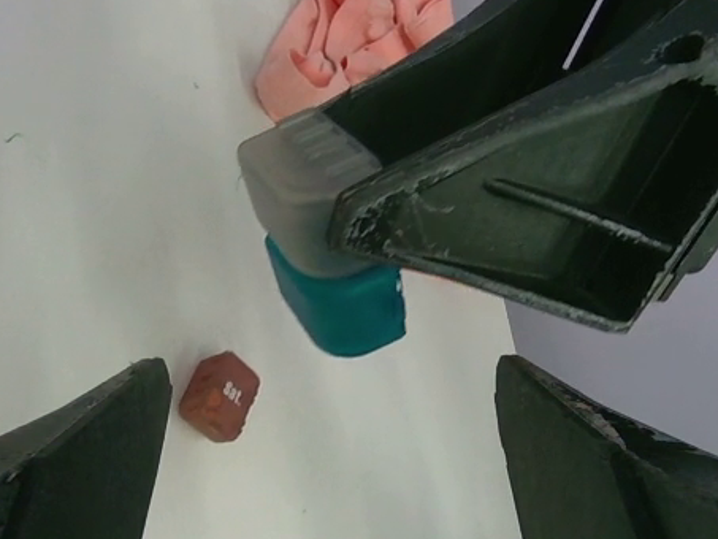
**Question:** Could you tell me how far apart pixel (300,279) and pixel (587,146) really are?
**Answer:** 7.2 centimeters.

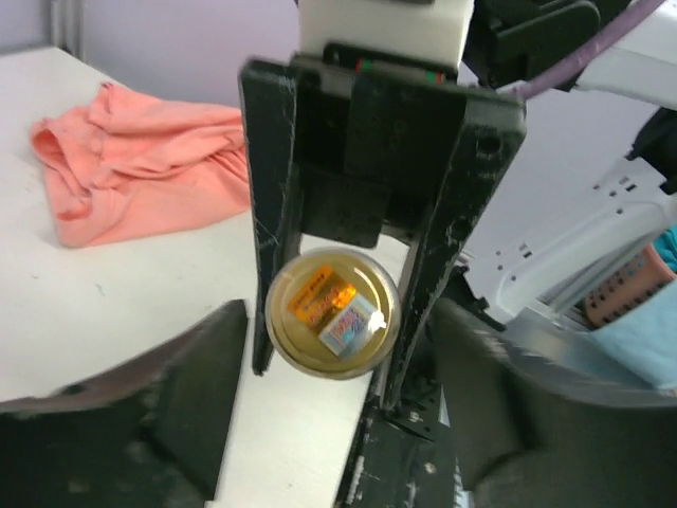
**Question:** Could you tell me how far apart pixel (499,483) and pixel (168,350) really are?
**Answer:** 7.7 centimeters.

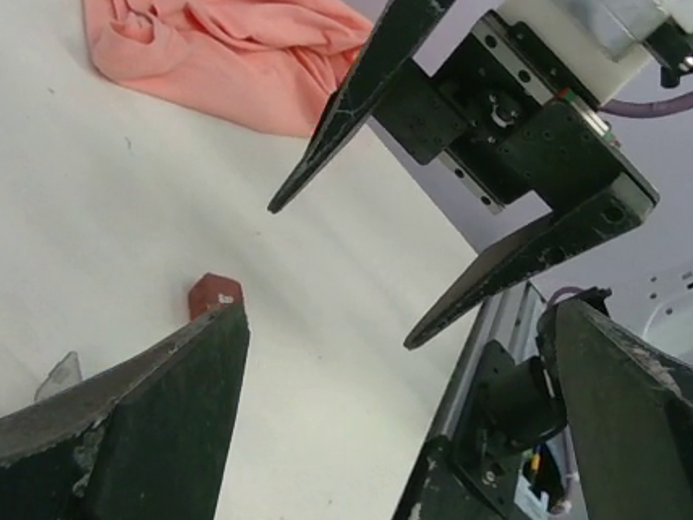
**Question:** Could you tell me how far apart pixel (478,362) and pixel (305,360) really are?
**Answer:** 22.0 centimeters.

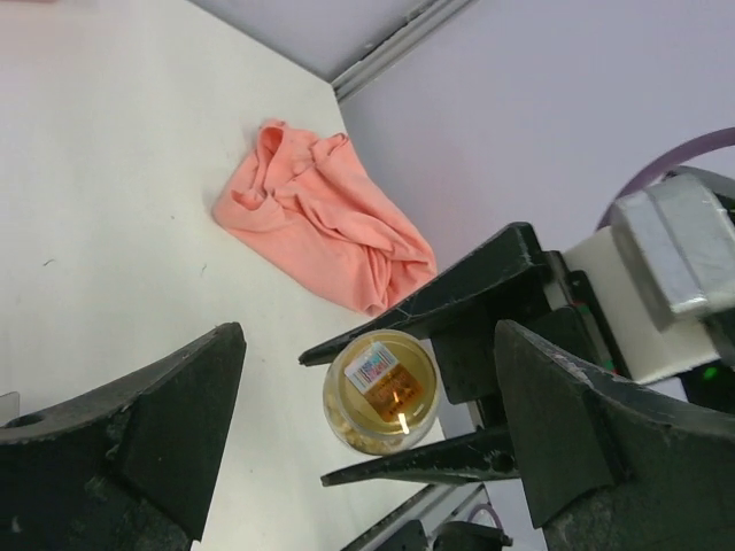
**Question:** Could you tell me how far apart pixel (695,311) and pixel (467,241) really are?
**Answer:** 62.8 centimeters.

